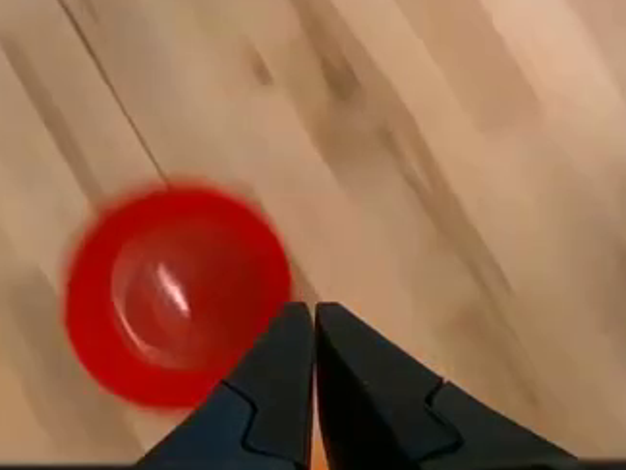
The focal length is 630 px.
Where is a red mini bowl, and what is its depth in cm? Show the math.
Location: (176, 296)
Edge pixels: (95, 377), (240, 203)
Apparent size = sqrt((240 - 95)^2 + (377 - 203)^2) = 226 px
Actual size: about 12.0 cm
Distance = focal length * actual size / apparent size = 630 * 12.0 / 226 = 33.5 cm
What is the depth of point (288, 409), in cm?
6.9
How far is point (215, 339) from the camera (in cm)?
36.2
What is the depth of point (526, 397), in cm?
36.2
